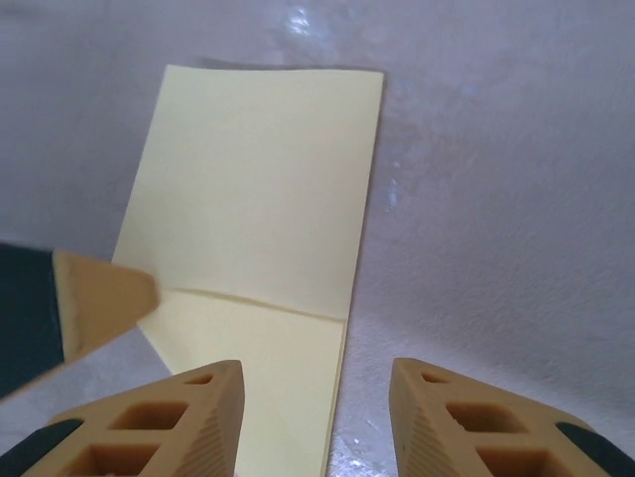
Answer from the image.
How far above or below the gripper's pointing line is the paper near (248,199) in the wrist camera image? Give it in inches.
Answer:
up: 0.3in
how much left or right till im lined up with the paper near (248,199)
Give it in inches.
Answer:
left: 1.3in
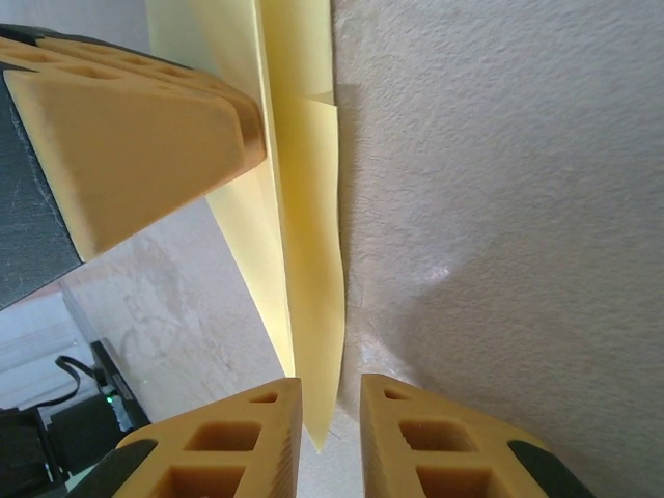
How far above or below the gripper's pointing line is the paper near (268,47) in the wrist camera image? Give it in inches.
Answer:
up: 2.8in
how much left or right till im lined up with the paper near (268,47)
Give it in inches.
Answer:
left: 0.6in
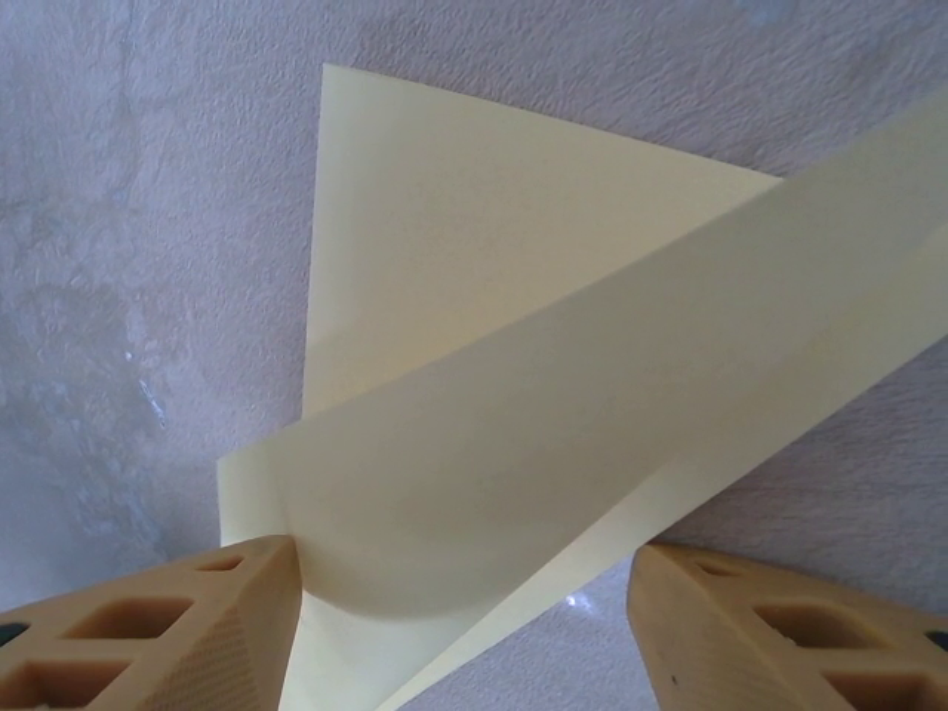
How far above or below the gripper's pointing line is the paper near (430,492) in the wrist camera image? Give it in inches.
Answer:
up: 0.4in
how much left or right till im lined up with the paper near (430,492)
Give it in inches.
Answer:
left: 0.3in
